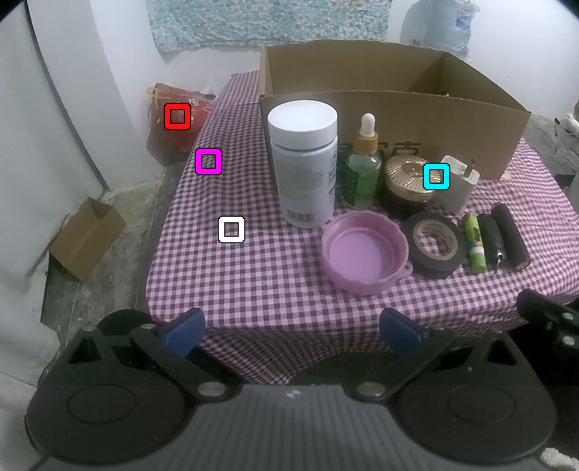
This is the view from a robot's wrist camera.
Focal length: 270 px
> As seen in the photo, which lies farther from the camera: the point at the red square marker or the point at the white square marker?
The point at the red square marker
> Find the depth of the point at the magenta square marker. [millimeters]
325 mm
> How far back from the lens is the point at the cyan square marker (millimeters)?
225 mm
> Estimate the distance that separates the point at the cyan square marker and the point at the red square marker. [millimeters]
943 mm
